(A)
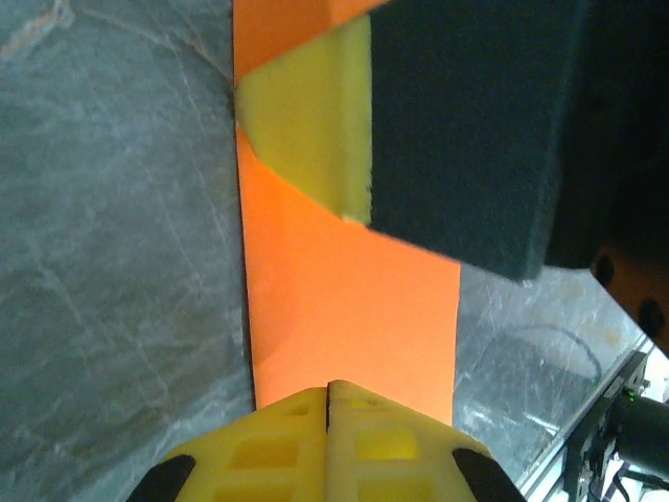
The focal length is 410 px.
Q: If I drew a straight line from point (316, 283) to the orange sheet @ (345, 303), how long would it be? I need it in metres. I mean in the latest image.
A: 0.014
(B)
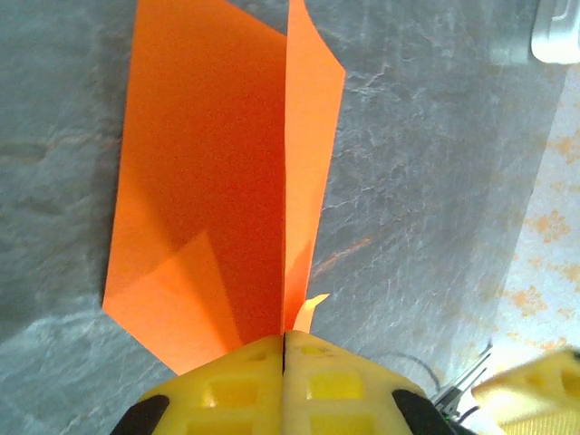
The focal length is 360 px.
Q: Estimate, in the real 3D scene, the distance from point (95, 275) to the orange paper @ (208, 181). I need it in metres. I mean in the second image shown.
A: 0.043
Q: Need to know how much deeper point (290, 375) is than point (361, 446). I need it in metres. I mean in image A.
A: 0.049
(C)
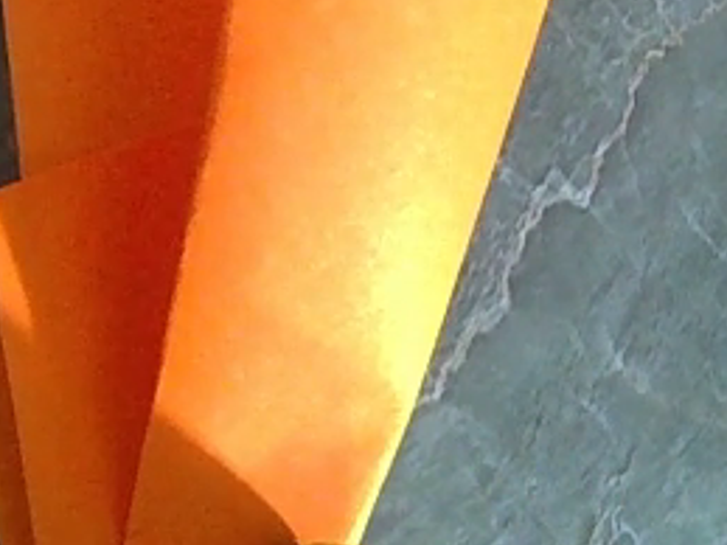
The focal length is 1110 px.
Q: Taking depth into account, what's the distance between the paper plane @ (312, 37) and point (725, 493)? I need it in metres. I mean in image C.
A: 0.091
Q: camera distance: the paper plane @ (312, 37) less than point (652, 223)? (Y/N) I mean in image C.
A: Y
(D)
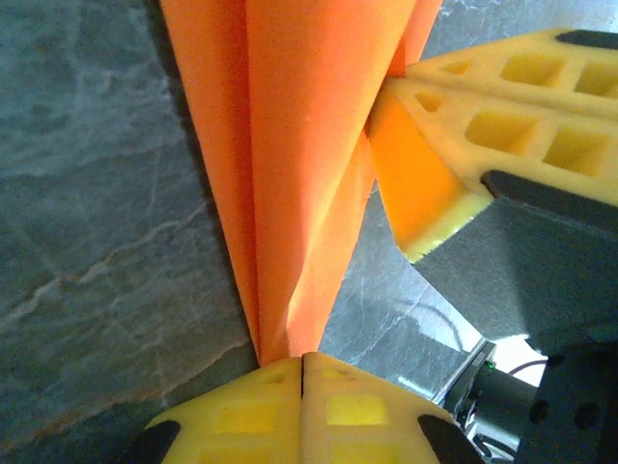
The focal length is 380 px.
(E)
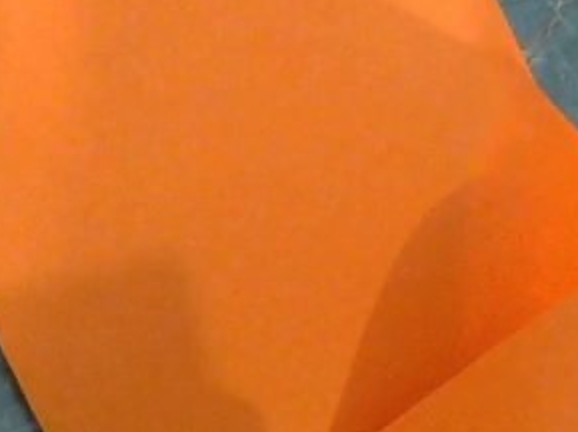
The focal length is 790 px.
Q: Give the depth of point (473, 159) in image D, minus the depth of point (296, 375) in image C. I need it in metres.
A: -0.023
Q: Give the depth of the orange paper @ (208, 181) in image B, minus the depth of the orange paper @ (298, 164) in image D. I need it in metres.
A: 0.052
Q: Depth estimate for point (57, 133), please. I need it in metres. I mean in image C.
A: 0.080
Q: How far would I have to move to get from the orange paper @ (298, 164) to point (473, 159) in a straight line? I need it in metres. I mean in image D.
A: 0.030
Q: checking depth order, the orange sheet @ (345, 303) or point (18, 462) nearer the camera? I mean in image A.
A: point (18, 462)
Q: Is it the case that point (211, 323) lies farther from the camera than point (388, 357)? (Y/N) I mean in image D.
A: N
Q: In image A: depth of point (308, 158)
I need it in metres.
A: 0.077
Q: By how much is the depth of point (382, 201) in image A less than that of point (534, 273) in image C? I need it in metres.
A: 0.046
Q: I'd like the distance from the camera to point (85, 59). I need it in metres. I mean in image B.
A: 0.088
